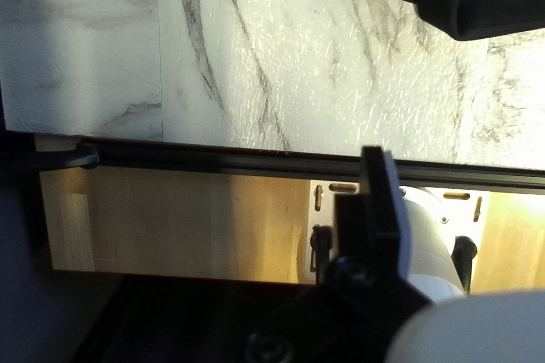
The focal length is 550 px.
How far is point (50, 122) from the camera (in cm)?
54.6
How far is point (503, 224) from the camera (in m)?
0.580
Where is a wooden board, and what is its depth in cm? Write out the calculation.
Location: (138, 221)
Edges: (46, 216), (304, 231)
Size in pixels = sqrt((304 - 46)**2 + (231 - 216)**2) = 258 px
True size ~ 28.1 cm
Depth = focal length * true size / size in pixels = 550 * 28.1 / 258 = 59.9 cm
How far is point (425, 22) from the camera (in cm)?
50.2
